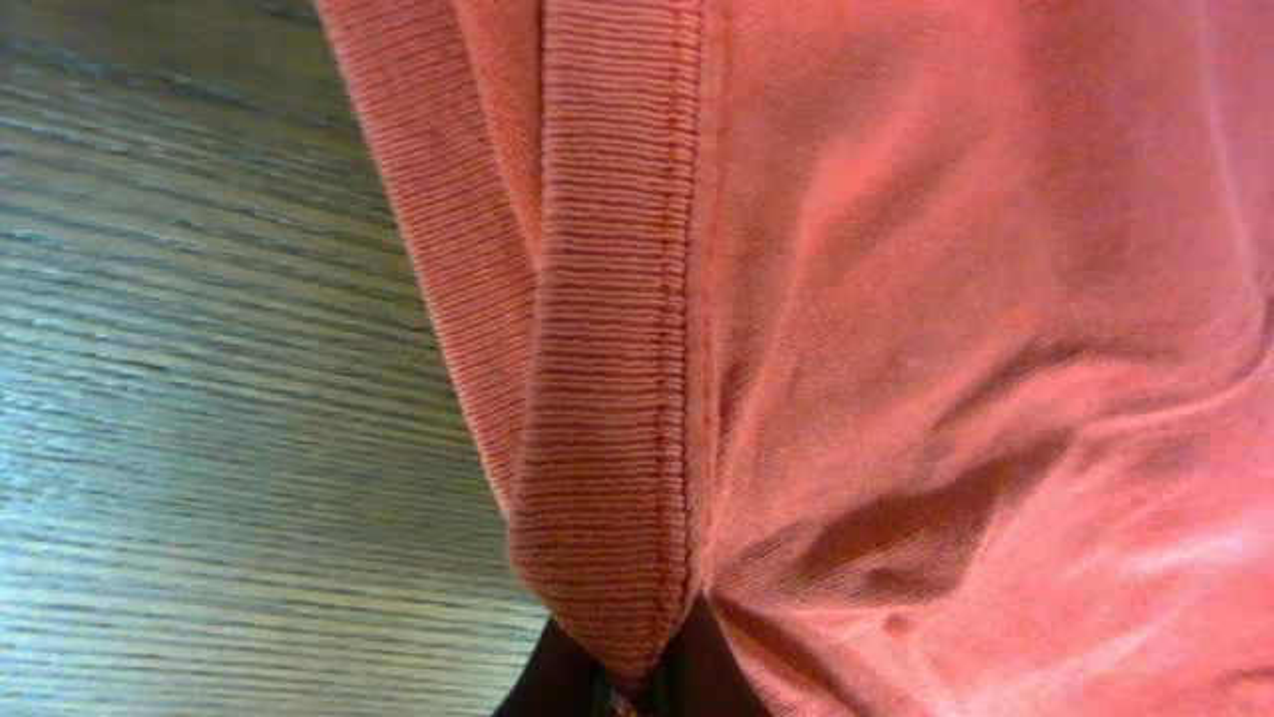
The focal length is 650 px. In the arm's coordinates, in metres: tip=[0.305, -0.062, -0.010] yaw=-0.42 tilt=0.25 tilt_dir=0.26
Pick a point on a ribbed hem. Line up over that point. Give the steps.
Ribbed hem: pixel (608, 439)
Spot straight below the gripper: (628, 575)
Offset right in the picture ≈ -0.005 m
Offset up in the picture ≈ 0.028 m
Picture right, in the arm's axes = (cos(yaw), sin(yaw)) = (cos(-0.42), sin(-0.42)) = (0.913, -0.408)
Picture up, in the arm's axes = (-sin(yaw), cos(yaw)) = (0.408, 0.913)
Move = offset right × picture right + offset up × picture up = -0.005 × (0.913, -0.408) + 0.028 × (0.408, 0.913) = (0.007, 0.028) m
Goal = tip + move = (0.305, -0.062) + (0.007, 0.028) = (0.312, -0.034) m
Length of the move = √(0.007² + 0.028²) = 0.029 m
Lined up to begin with (within 0.02 m)? 0.029 ≥ 0.02, so no
